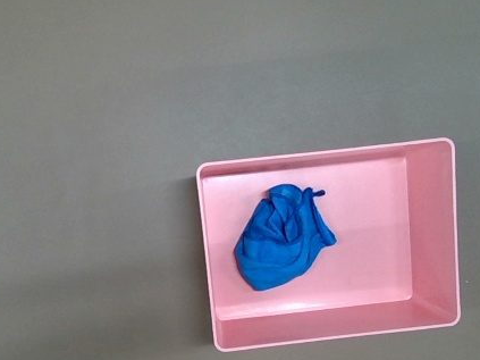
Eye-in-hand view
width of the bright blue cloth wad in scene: 14cm
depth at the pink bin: 65cm
